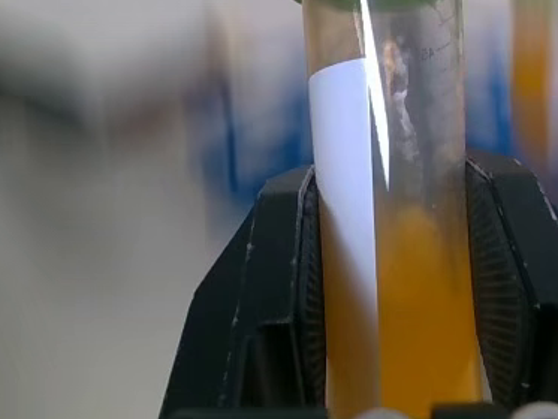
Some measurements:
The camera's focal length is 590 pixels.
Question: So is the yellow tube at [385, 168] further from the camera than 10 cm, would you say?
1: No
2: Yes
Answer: 1

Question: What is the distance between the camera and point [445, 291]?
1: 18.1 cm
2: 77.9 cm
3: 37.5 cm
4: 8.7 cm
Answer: 4

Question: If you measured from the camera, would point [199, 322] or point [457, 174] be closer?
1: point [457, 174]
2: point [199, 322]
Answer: 2

